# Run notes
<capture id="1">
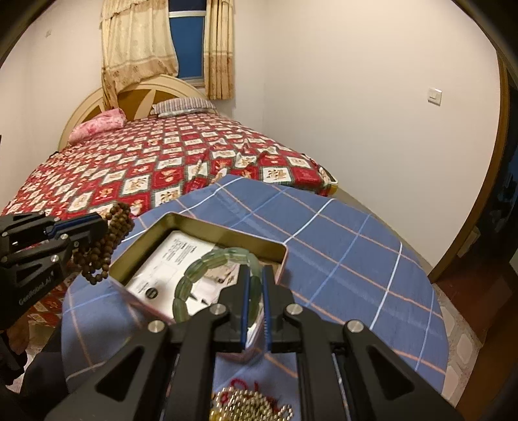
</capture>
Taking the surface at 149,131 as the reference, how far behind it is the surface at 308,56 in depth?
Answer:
0.7 ft.
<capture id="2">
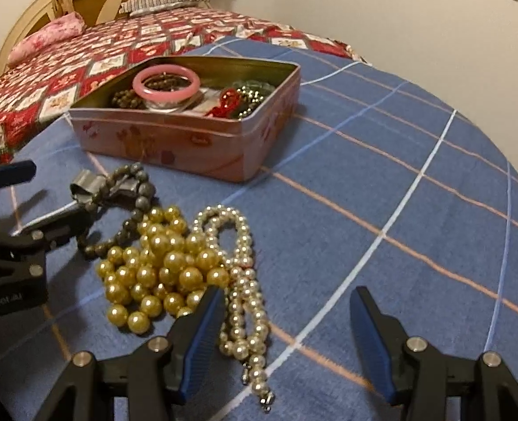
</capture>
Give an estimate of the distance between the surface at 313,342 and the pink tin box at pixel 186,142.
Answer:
Somewhere around 0.5 ft.
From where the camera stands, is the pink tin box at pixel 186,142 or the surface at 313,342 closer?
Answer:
It's the surface at 313,342.
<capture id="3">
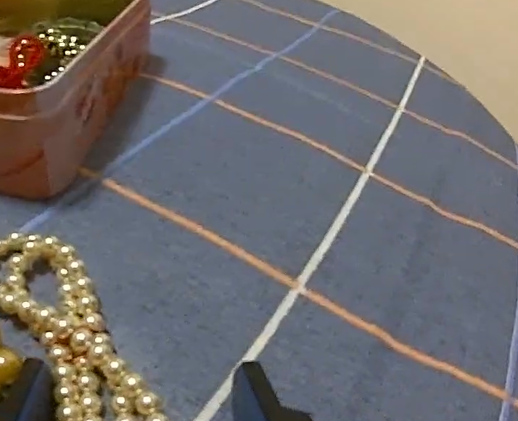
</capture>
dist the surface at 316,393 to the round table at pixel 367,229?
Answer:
0.3 ft or so.
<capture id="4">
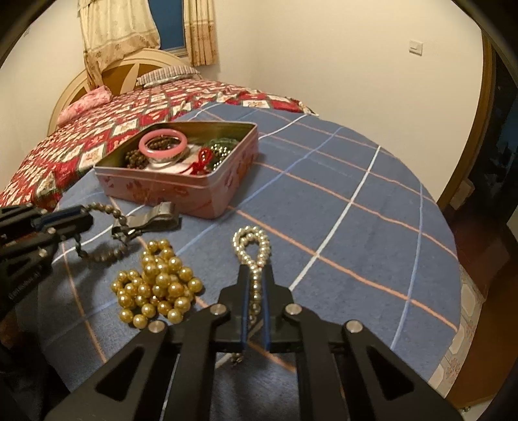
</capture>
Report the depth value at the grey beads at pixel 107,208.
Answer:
Maybe 0.5 ft.
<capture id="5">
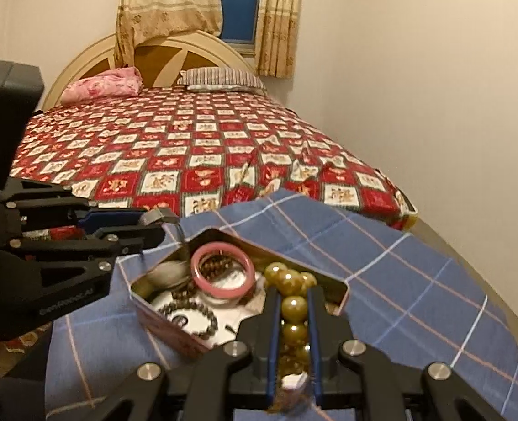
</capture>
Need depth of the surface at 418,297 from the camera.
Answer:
It's 1.1 ft away.
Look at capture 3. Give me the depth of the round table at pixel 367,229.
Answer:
Somewhere near 0.6 ft.
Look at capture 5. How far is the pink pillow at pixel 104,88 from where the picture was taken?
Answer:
5.1 ft or so.
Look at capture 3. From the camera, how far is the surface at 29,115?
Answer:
The surface at 29,115 sits about 0.4 ft away.
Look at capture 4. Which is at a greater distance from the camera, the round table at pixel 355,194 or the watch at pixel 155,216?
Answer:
The round table is more distant.
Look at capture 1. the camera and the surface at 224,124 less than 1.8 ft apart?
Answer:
No.
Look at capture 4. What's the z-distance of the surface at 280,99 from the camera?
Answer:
Approximately 1.9 ft.
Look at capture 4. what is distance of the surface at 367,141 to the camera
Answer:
It's 1.1 ft away.
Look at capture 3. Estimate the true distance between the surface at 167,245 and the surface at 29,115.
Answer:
Best guess: 0.2 ft.
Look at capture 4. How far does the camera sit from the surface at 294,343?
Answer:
0.2 ft, roughly.
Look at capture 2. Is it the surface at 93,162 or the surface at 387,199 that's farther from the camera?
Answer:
I'd go with the surface at 93,162.
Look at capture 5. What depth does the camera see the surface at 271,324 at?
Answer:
Roughly 0.3 ft from the viewpoint.
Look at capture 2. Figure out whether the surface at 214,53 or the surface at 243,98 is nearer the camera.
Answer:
the surface at 243,98
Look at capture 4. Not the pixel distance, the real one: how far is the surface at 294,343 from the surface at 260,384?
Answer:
Roughly 0.2 ft in a straight line.
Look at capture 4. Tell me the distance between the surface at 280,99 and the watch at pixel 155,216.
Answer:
They're about 2.0 ft apart.
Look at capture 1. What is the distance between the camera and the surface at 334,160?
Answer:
Depth: 5.0 ft.
